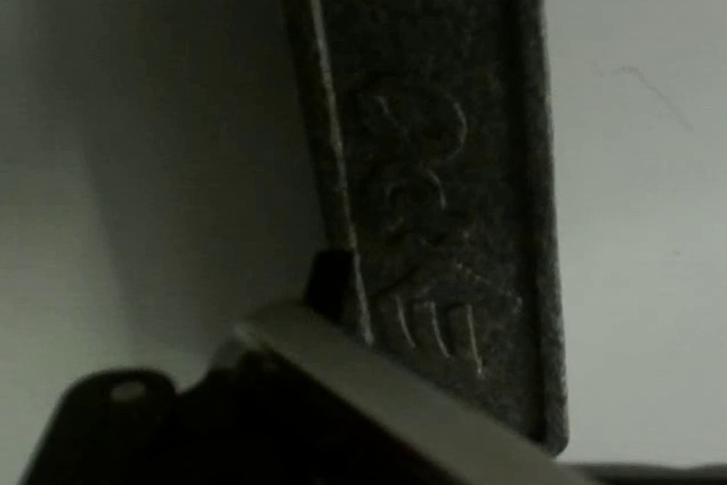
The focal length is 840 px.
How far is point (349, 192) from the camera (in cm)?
16.6
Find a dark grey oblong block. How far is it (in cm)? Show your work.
Pixel: (412, 3)
Edge pixels: (321, 196), (552, 182)
Span in pixels = sqrt((552 - 321)**2 + (196 - 182)**2) = 231 px
Real span ~ 4.6 cm
Depth = focal length * real span / span in pixels = 840 * 4.6 / 231 = 16.7 cm
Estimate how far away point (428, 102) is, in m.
0.162
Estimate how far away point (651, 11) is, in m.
0.190
